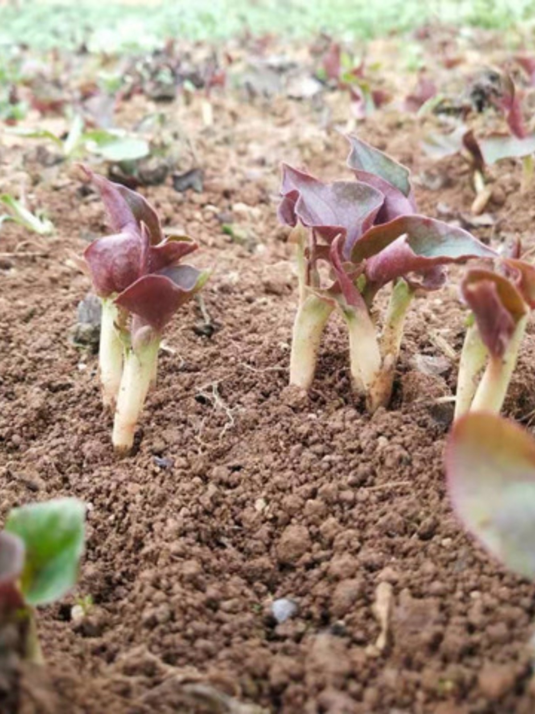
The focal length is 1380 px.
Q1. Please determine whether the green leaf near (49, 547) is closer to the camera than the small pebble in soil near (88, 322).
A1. yes

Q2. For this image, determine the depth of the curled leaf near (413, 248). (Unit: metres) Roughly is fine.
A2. 0.51 metres

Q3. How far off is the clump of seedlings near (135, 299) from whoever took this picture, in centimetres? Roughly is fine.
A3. 51 centimetres

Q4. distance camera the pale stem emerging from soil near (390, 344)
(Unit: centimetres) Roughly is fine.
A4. 55 centimetres

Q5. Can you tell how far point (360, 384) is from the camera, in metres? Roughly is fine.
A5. 0.55 metres

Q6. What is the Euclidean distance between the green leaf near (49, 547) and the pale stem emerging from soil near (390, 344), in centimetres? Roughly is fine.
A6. 18 centimetres

